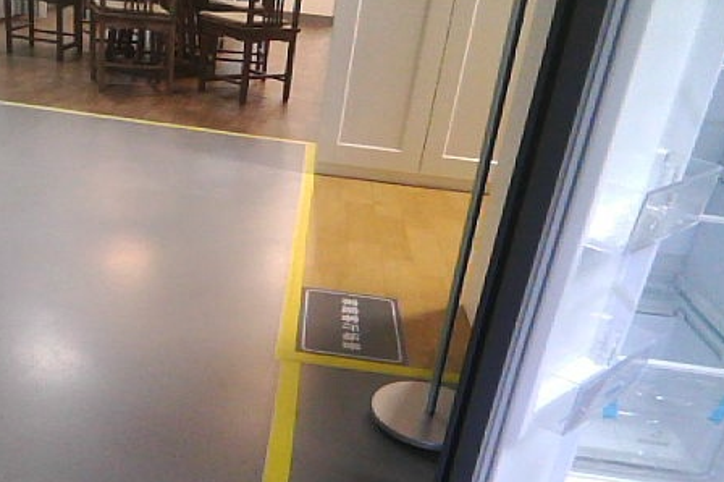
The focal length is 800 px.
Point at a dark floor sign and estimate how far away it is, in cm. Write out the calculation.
Location: (341, 324)
Edge pixels: (301, 318), (399, 331)
Span in pixels = sqrt((399 - 301)**2 + (331 - 318)**2) = 99 px
True span ~ 28.3 cm
Depth = focal length * true span / span in pixels = 800 * 28.3 / 99 = 228.7 cm
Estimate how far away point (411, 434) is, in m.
1.753
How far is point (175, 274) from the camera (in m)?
2.524
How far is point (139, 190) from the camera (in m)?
3.263
